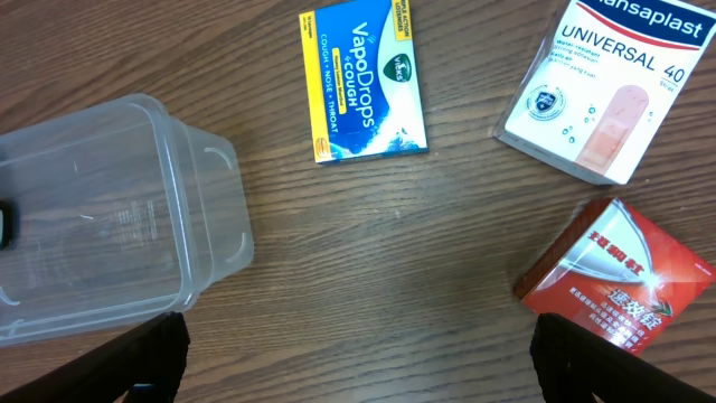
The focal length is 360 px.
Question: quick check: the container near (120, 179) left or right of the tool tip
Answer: left

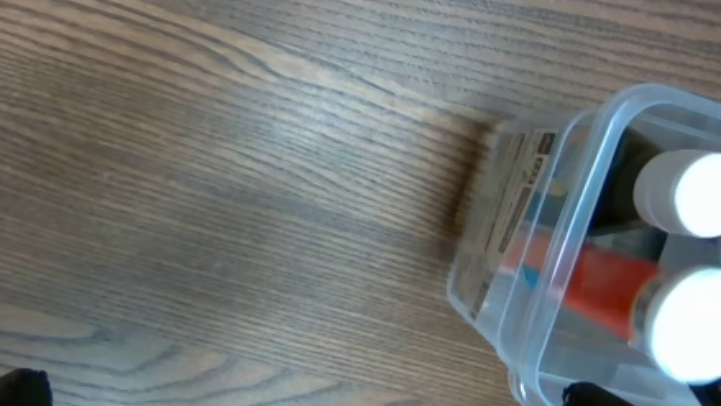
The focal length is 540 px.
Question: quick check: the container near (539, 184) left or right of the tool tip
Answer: right

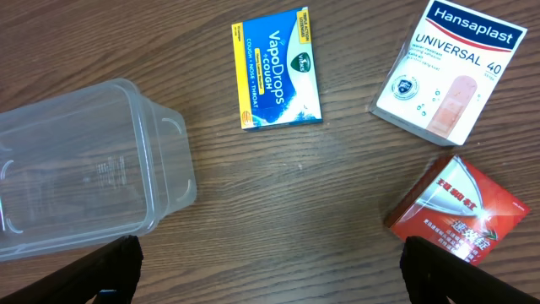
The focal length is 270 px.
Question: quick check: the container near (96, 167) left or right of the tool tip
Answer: left

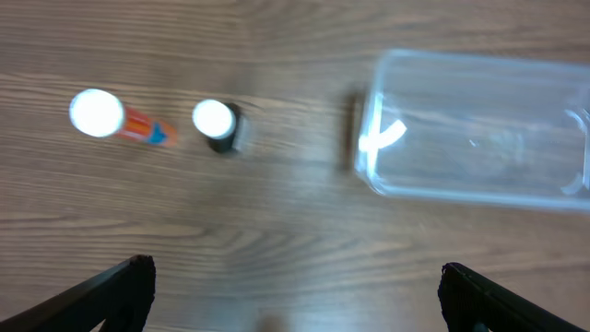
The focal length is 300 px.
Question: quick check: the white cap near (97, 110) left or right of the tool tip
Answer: left

